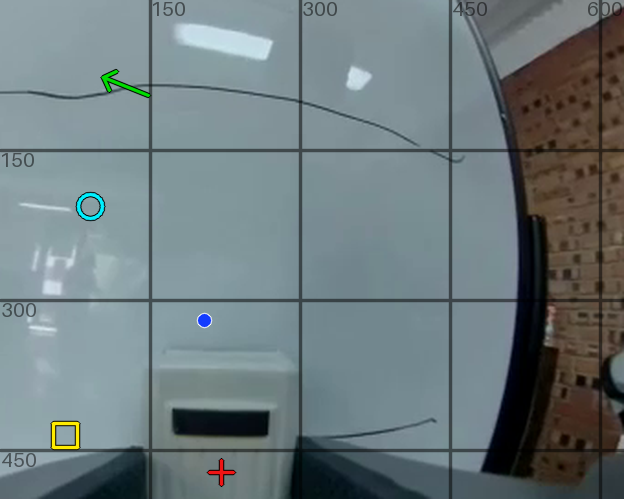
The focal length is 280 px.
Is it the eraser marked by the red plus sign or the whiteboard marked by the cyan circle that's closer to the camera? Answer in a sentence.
Of the eraser marked by the red plus sign and the whiteboard marked by the cyan circle, the one in front from the camera's view is the eraser.
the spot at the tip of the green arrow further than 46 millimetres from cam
yes
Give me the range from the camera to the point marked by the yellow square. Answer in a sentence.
The z-distance from the camera to the point marked by the yellow square is 67 millimetres.
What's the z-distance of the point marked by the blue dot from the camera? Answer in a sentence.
The depth of the point marked by the blue dot is 107 millimetres.
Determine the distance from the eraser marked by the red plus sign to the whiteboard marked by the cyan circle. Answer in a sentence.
The 3D distance between the eraser marked by the red plus sign and the whiteboard marked by the cyan circle comes to 117 millimetres.
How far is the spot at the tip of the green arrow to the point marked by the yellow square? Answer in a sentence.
Taking depth into account, the spot at the tip of the green arrow and the point marked by the yellow square are 175 millimetres apart.
